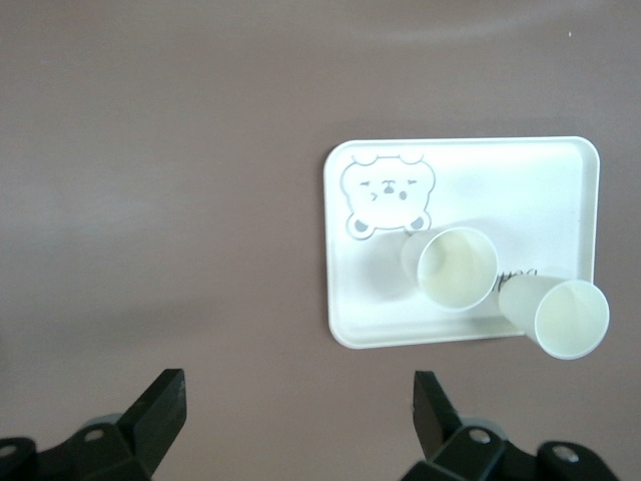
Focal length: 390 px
**Which lateral direction in the image, right or left, should the cup at (562, 315) be shifted to align with the gripper?
A) right
B) left**
B) left

**If we want the gripper farther from the tray at (526, 190), do we nudge it right or left?
A) right
B) left**
B) left

**Starting from the cup at (562, 315), which way in the image do you go to reach the tray at (526, 190): up or down?
A) down
B) up**
B) up

